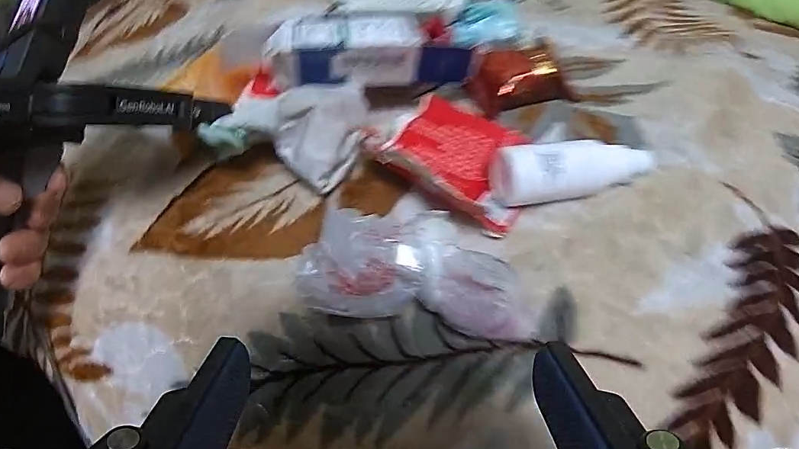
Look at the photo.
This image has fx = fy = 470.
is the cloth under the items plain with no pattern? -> No, it has a leaf pattern
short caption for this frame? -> Grippers over assorted packaging on a leaf-patterned blanket
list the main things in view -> bottle, box, packets, plastic bags, patterned blanket, gripper parts, a hand
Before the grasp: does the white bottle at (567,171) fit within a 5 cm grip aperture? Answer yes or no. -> Yes
